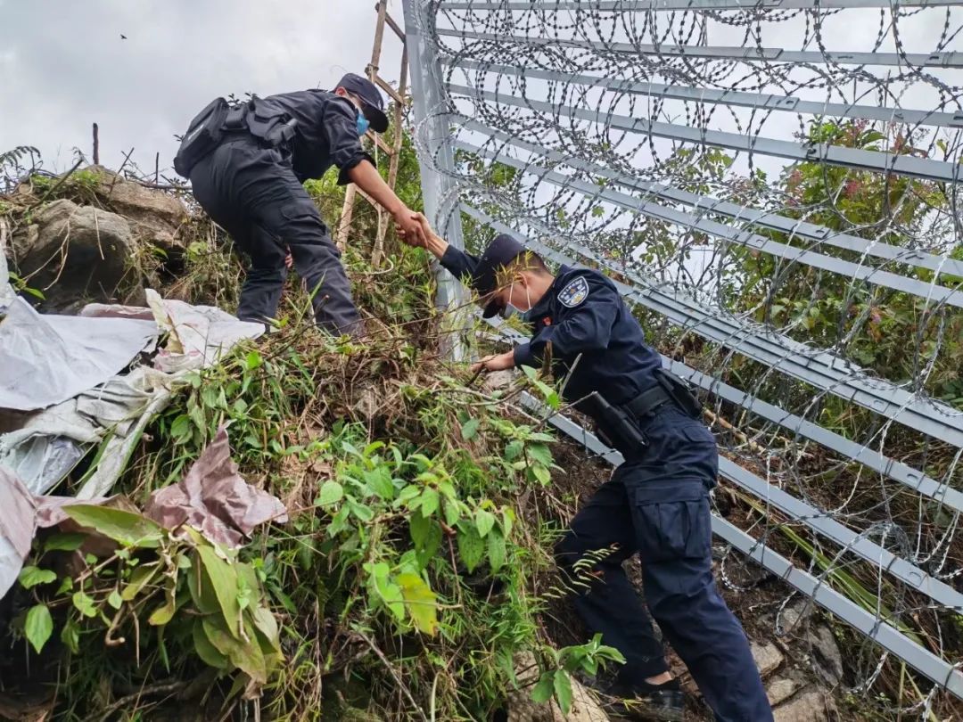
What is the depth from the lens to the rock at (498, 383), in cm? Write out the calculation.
Opposite edges: (482, 384), (514, 380)
Real span parallel to the image plane ≈ 15.9 cm
Apparent span = √((514 − 482)² + (384 − 380)²) = 32 px
Focal length ≈ 770 px
Distance = focal length × real span ÷ apparent span = 770 × 15.9 ÷ 32 = 382.6 cm
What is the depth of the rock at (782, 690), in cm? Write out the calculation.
Opposite edges: (768, 700), (800, 680)
Real span parallel to the image plane ≈ 14.8 cm
Apparent span = √((800 − 768)² + (700 − 680)²) = 38 px
Distance = focal length × real span ÷ apparent span = 770 × 14.8 ÷ 38 = 299.9 cm
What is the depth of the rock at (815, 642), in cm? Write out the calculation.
Opposite edges: (787, 604), (836, 686)
Real span parallel to the image plane ≈ 40.3 cm
Apparent span = √((836 − 787)² + (686 − 604)²) = 96 px
Distance = focal length × real span ÷ apparent span = 770 × 40.3 ÷ 96 = 323.2 cm
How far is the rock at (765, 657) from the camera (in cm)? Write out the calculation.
Opposite edges: (754, 642), (766, 676)
Real span parallel to the image plane ≈ 14.7 cm
Apparent span = √((766 − 754)² + (676 − 642)²) = 36 px
Distance = focal length × real span ÷ apparent span = 770 × 14.7 ÷ 36 = 314.4 cm
